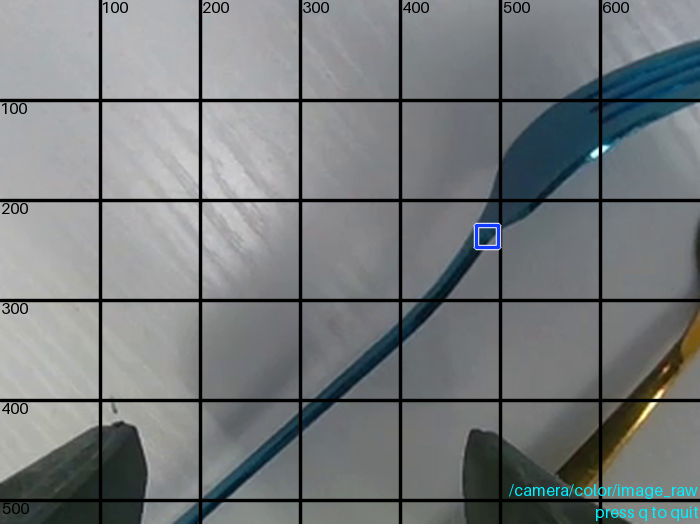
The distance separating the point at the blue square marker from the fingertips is 0.048 m.
